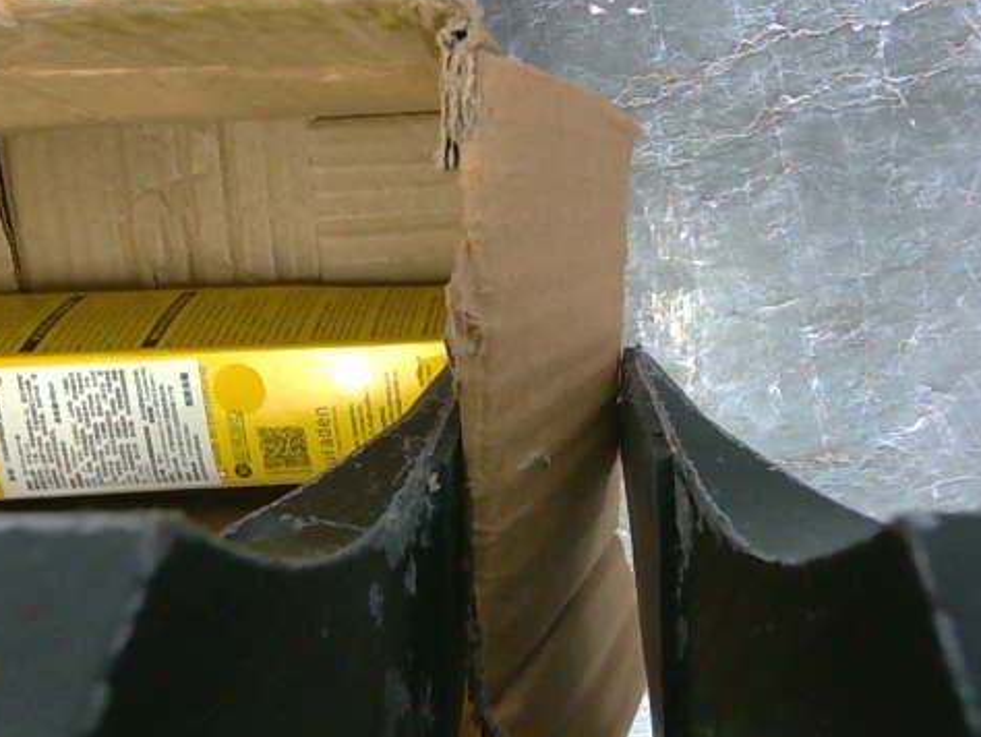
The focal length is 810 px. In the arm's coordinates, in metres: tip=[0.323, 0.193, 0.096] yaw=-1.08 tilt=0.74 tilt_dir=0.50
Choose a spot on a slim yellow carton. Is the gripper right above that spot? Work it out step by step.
Slim yellow carton: pixel (40, 396)
Going straight down, the gripper lands at: (551, 373)
Error right in the image ≈ -0.123 m
Error up in the image ≈ -0.016 m
Image right, in the arm's axes = (cos(yaw), sin(yaw)) = (cos(-1.08), sin(-1.08)) = (0.471, -0.882)
Image up, in the arm's axes = (-sin(yaw), cos(yaw)) = (0.882, 0.471)
Move = error right × image right + error up × image up = -0.123 × (0.471, -0.882) + (-0.016) × (0.882, 0.471) = (-0.072, 0.101) m
New position = tip + move = (0.323, 0.193) + (-0.072, 0.101) = (0.251, 0.294) m
Distance to move = √((-0.072)² + 0.101²) = 0.124 m
Lined up (within 0.02 m)? 0.124 ≥ 0.02, so no
